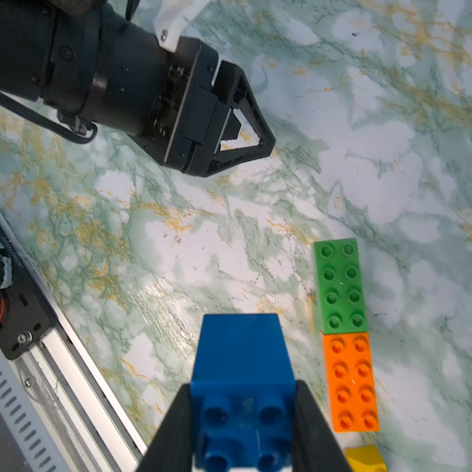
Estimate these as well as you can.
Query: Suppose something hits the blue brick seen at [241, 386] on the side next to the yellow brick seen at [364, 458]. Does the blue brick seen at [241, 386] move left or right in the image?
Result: left
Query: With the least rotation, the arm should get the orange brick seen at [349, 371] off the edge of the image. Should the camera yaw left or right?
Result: left
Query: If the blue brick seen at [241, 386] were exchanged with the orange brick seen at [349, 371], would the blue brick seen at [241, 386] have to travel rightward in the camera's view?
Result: yes
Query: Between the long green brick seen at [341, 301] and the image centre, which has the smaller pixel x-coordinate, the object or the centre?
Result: the centre
